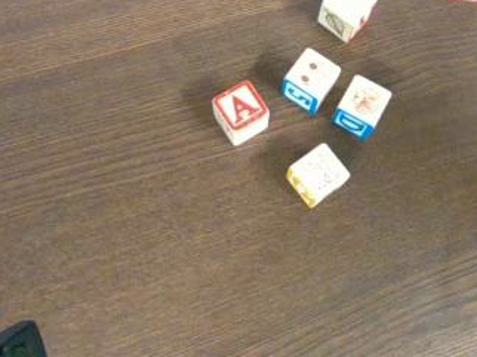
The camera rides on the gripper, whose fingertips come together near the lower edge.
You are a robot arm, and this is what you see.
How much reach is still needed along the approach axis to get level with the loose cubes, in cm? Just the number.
22.8
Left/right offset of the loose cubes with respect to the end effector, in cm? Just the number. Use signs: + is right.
+2.2
